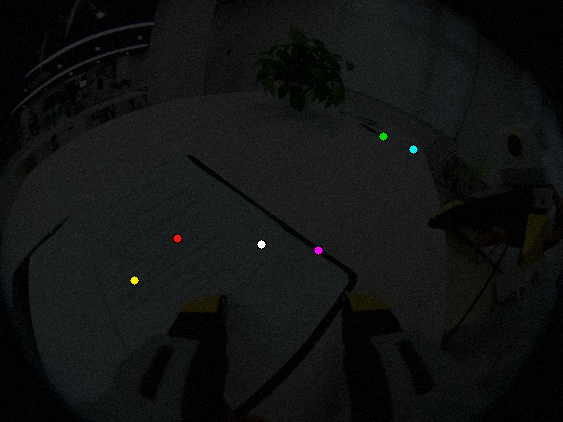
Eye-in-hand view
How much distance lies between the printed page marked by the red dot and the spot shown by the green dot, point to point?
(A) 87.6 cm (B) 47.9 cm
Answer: (A) 87.6 cm
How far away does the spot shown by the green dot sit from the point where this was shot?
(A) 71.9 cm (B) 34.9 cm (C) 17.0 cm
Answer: (A) 71.9 cm
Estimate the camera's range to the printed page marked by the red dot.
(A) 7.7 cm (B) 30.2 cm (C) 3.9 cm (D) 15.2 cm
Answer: (D) 15.2 cm
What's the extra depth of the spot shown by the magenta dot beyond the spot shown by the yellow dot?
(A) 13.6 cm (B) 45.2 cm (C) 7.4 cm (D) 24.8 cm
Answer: (C) 7.4 cm
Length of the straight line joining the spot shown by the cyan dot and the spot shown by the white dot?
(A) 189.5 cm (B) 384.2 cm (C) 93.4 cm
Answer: (C) 93.4 cm
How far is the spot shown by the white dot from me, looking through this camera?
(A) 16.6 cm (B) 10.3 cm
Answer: (A) 16.6 cm
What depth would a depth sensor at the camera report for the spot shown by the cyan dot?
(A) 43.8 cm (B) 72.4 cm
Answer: (B) 72.4 cm
